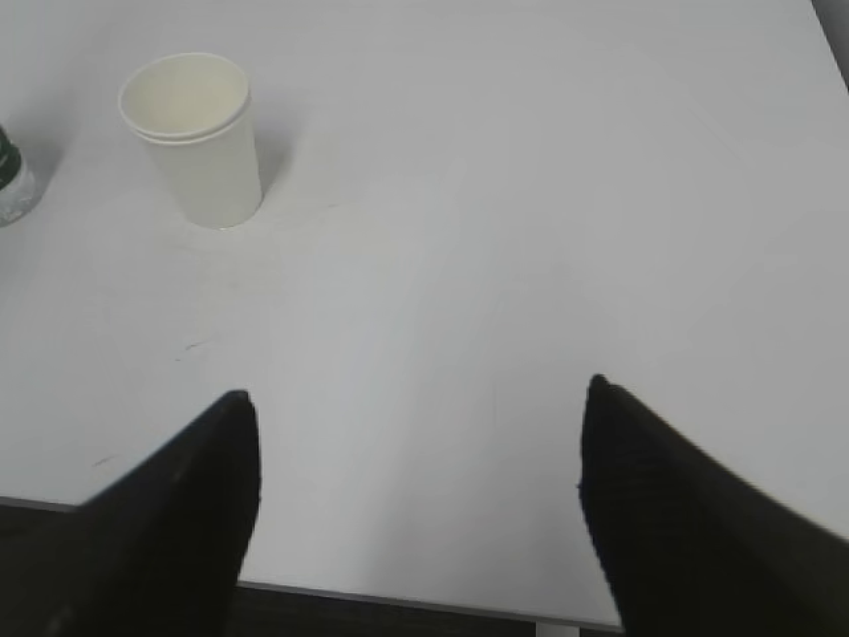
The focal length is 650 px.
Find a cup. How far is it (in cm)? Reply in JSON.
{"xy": [183, 102], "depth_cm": 39.0}
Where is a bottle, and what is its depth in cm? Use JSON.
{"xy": [16, 175], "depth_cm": 41.4}
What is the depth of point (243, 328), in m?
0.389
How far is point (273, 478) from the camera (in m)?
0.337
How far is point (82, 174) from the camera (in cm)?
45.6
